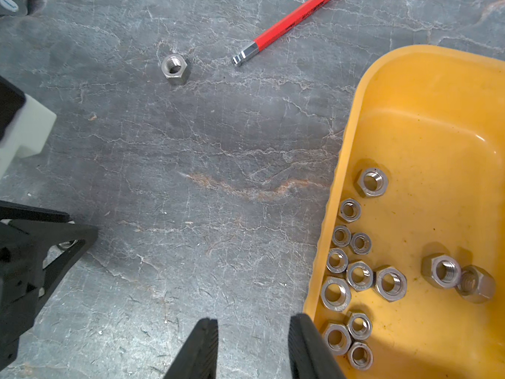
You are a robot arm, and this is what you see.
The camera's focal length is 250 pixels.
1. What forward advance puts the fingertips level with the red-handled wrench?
0.24 m.
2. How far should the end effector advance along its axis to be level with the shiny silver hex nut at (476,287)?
Looks like 0.08 m.
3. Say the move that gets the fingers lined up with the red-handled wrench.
0.03 m right and 0.13 m up.
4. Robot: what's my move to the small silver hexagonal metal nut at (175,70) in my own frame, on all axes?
That's 0.08 m left, 0.08 m up and 0.22 m forward.
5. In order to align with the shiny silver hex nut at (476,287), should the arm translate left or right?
That's right.
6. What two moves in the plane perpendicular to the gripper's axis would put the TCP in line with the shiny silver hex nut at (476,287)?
To line the gripper up with the shiny silver hex nut at (476,287) in its own frame, it should move 0.17 m right and 0.05 m down.
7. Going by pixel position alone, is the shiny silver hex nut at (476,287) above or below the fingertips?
In the frame, the shiny silver hex nut at (476,287) is above the fingertips.
